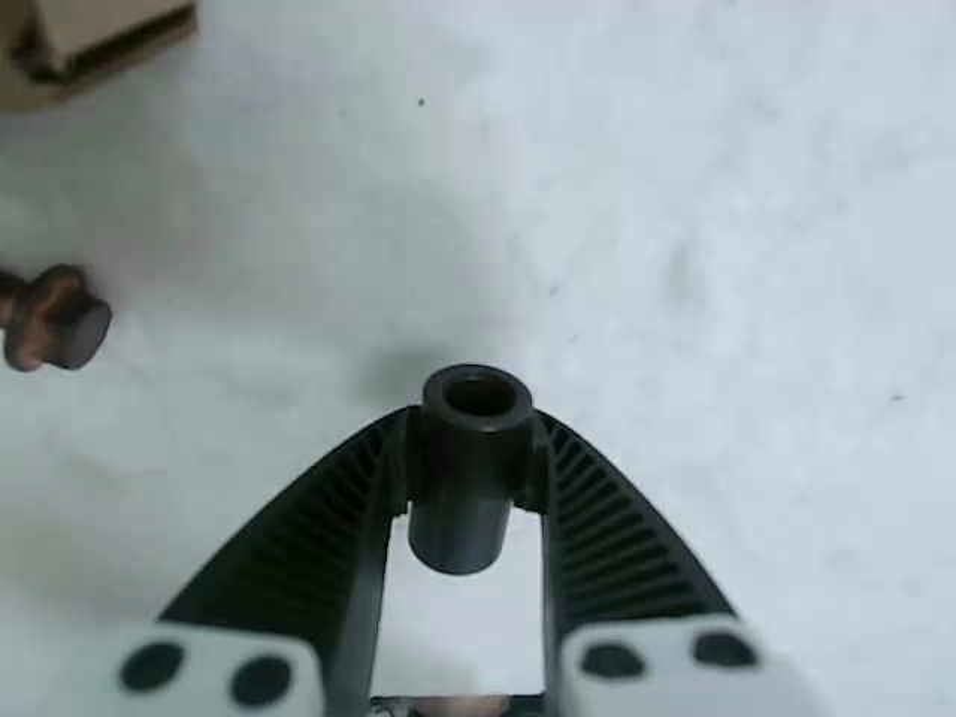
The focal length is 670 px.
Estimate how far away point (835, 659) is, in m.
0.188
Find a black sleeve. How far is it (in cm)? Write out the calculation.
Location: (465, 517)
Edge pixels: (478, 365), (478, 572)
Size in the image = 572 − 365 = 207 px
Physical size ≈ 4.1 cm
Distance from the camera = focal length × physical size ÷ size in the image = 670 × 4.1 ÷ 207 = 13.3 cm
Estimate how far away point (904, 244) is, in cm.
11.5
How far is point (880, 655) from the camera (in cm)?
18.7
